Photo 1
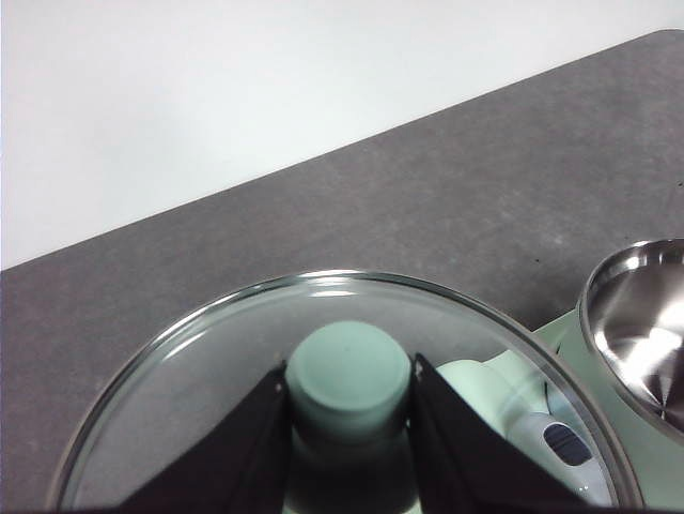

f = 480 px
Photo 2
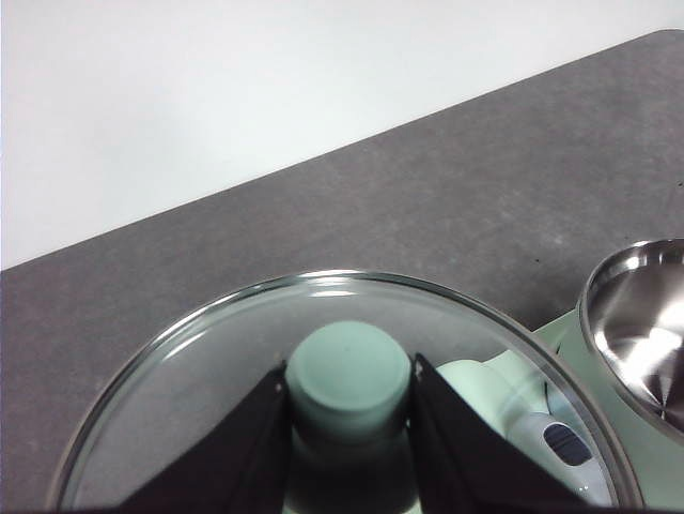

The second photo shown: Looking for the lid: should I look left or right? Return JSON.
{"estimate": "left"}

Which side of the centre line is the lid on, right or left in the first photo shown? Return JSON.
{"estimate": "left"}

